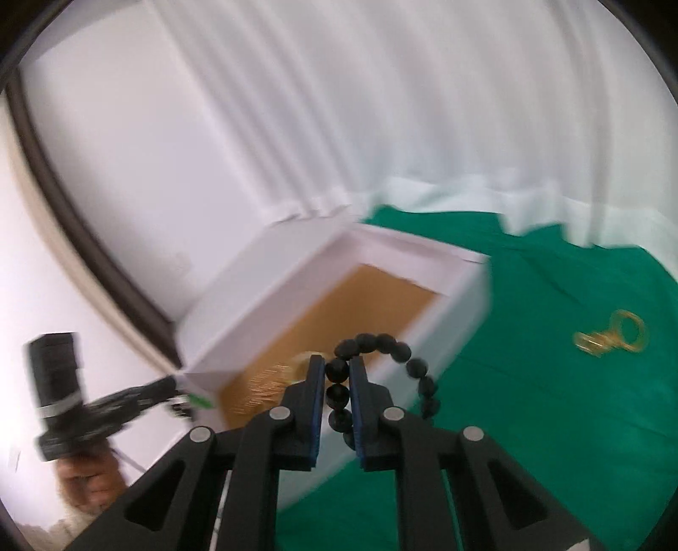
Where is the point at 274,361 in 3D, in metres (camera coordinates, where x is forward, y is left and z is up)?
(0.449, 0.108, -0.124)

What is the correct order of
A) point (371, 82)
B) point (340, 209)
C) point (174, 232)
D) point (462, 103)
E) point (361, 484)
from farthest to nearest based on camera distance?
point (174, 232) > point (340, 209) > point (371, 82) > point (462, 103) > point (361, 484)

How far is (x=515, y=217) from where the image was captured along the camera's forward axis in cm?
43.5

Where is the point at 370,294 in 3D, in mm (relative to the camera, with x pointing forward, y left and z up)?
(473, -66, -3)

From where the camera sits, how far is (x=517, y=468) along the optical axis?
1.88 inches

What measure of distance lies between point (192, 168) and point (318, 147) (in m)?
0.561

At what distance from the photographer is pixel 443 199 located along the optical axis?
539 millimetres

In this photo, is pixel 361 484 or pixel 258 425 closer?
pixel 258 425

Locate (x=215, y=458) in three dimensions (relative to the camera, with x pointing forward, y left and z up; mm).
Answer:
(62, 37, -51)

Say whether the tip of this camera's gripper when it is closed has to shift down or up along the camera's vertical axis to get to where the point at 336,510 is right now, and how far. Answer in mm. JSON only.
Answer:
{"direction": "down", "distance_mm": 200}

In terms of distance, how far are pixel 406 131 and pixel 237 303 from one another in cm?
65.2

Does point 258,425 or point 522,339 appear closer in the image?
point 258,425

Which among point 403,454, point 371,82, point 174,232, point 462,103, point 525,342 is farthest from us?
point 174,232

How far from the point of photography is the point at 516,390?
24.7 cm

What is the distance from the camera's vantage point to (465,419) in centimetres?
24.9

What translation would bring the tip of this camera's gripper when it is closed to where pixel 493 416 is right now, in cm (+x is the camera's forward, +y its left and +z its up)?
(10.8, -18.4, -10.8)

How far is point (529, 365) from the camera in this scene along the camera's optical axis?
261 millimetres

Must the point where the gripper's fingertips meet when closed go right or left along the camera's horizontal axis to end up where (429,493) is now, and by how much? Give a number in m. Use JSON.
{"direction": "right", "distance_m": 0.022}

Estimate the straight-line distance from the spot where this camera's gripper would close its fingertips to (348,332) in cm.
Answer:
29.7

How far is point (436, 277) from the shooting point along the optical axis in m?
0.396

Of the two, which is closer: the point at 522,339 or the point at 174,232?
the point at 522,339

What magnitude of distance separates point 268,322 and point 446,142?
1.740 feet

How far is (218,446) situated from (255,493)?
0.085 feet

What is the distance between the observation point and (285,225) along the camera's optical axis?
3.155 feet

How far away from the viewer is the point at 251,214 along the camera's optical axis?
1019 millimetres

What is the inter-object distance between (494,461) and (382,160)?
0.650m

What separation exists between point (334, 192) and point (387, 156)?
21.2 centimetres
